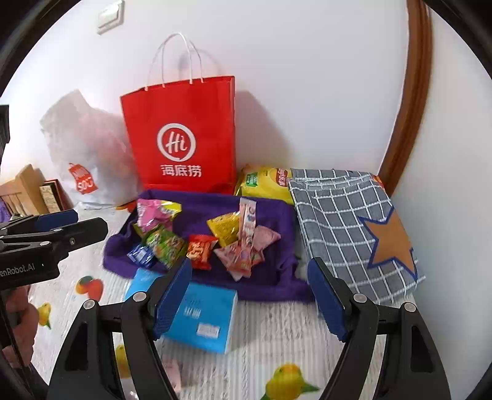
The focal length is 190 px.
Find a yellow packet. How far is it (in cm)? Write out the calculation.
Location: (224, 227)
Edge pixels: (221, 215), (231, 243)
Size in pixels = √((231 - 221)² + (243 - 215)²) = 30 px
Real size ≈ 5.4 cm
Distance from the camera = focal length × real size / size in pixels = 190 × 5.4 / 30 = 34.2 cm
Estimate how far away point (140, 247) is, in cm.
30.2
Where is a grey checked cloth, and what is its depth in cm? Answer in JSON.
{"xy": [330, 199], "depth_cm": 40.2}
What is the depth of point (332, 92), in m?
0.352
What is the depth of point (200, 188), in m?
0.401
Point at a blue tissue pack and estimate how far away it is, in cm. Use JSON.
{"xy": [204, 318], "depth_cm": 19.4}
